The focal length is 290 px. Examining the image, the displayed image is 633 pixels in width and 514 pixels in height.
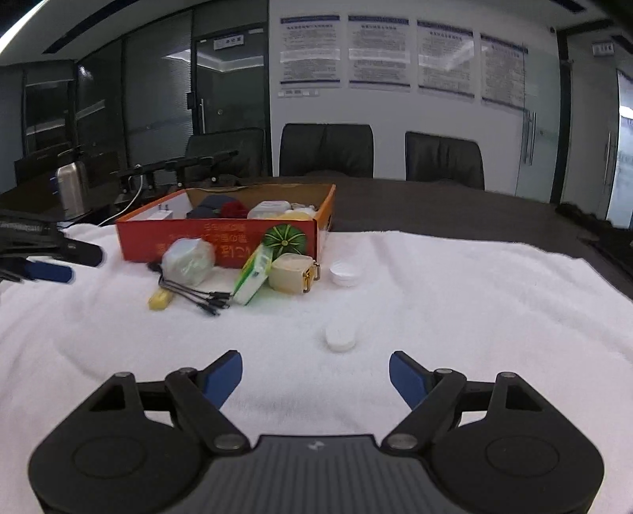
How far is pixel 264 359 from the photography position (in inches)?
9.48

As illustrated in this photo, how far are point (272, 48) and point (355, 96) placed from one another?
0.990 meters

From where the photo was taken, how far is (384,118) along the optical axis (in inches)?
95.37

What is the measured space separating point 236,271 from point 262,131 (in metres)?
1.343

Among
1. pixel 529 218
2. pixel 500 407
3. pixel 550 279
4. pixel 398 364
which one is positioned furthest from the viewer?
pixel 529 218

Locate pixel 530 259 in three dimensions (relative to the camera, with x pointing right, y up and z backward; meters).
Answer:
(0.354, 0.045, -0.398)

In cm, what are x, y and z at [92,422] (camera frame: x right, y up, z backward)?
(-5.6, -3.4, -5.1)

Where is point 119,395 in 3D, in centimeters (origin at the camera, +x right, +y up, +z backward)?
(-6.4, -3.5, -7.4)

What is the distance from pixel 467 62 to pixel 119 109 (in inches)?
156.25

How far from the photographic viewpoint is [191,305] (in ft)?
1.010

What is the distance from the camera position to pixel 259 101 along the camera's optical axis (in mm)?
2502

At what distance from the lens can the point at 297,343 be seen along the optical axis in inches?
10.17

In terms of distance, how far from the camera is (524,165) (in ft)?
7.662

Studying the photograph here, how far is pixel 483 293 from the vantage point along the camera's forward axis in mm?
320

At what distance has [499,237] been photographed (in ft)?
1.664

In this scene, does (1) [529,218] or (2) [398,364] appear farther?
(1) [529,218]

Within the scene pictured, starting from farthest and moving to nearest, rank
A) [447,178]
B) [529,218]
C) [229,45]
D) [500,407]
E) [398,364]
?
1. [229,45]
2. [447,178]
3. [529,218]
4. [398,364]
5. [500,407]

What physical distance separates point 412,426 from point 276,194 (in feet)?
1.720

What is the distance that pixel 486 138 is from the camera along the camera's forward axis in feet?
7.597

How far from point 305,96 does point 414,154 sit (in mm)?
1627

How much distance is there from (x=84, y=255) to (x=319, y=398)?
0.221 meters

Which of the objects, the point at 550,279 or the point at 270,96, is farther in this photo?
the point at 270,96

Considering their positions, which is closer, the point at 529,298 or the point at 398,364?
the point at 398,364
